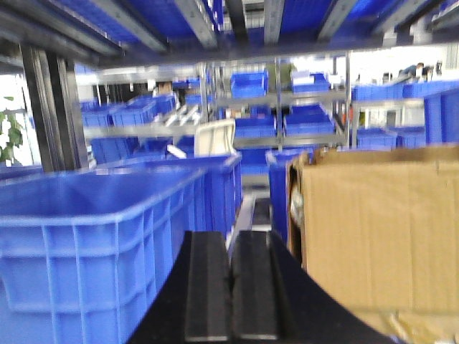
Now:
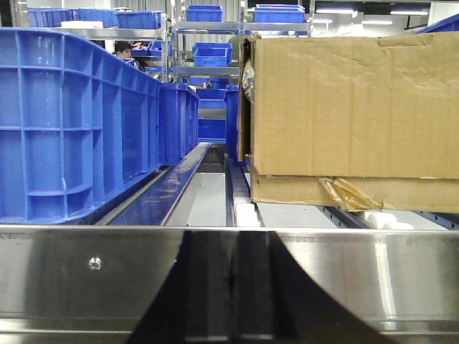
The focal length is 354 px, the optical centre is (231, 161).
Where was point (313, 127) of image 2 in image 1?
[370, 259]
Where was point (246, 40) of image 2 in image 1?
[291, 167]
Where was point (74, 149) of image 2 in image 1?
[129, 313]
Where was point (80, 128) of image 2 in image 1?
[134, 292]
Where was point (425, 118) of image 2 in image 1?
out of view
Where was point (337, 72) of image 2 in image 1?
[393, 201]
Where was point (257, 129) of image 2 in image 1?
[309, 259]
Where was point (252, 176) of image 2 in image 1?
hidden
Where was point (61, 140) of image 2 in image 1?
[117, 314]
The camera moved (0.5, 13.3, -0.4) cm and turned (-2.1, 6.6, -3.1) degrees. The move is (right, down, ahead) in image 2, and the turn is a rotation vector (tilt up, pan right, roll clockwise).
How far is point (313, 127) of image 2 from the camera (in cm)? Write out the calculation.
Same point in image 1: (370, 259)
Lens distortion: small
With the camera's turn undone = (370, 259) rotated by (2.1, -6.6, 3.1) degrees = (319, 248)
Shift in y = 248 - 127 = 121 px
Pixels from centre = 248 - 161 = 87 px
Depth = (focal length * move down - pixels from centre * move ahead) / shift = (354 * 13.3 - 87 * (-0.4)) / 121 = (4708.2 - (-34.8)) / 121 = 4743 / 121 = 39.2 cm
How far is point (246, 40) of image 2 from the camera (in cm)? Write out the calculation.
Same point in image 1: (291, 167)
Lens distortion: small
With the camera's turn undone = (291, 167) rotated by (2.1, -6.6, 3.1) degrees = (250, 156)
Shift in y = 156 - 40 = 116 px
Pixels from centre = 156 - 161 = -5 px
Depth = (focal length * move down - pixels from centre * move ahead) / shift = (354 * 13.3 - (-5) * (-0.4)) / 116 = (4708.2 - 2) / 116 = 4706.2 / 116 = 40.6 cm
